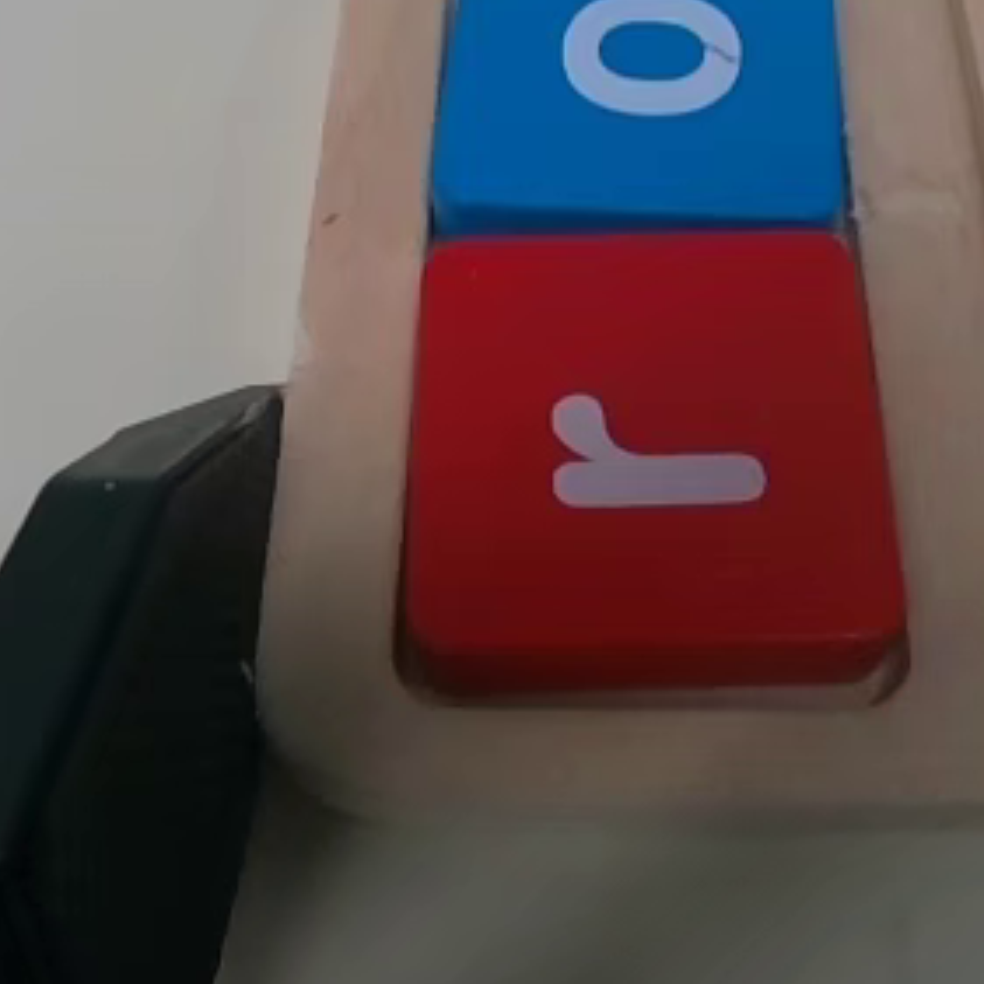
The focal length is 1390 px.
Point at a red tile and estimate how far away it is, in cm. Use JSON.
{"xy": [723, 555], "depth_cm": 8.3}
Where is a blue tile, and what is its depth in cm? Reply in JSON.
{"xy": [646, 82], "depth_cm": 10.4}
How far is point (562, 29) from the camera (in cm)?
10.8
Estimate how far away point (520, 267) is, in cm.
9.6
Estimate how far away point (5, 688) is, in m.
0.07
